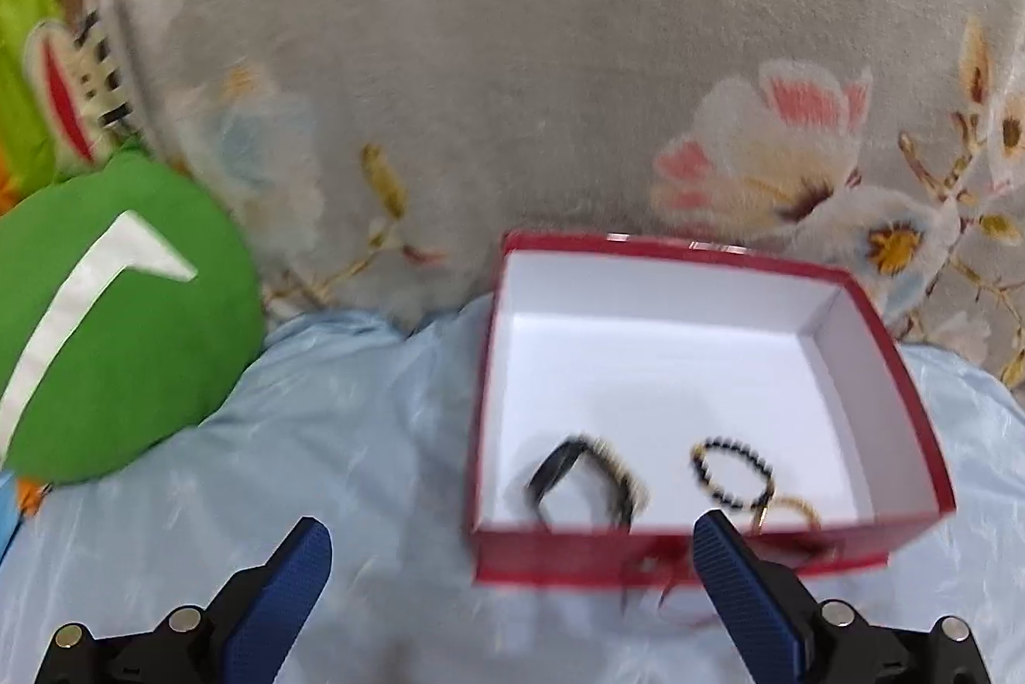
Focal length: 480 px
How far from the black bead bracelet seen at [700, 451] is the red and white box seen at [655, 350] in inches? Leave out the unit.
4.2
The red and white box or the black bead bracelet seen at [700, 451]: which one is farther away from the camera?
red and white box
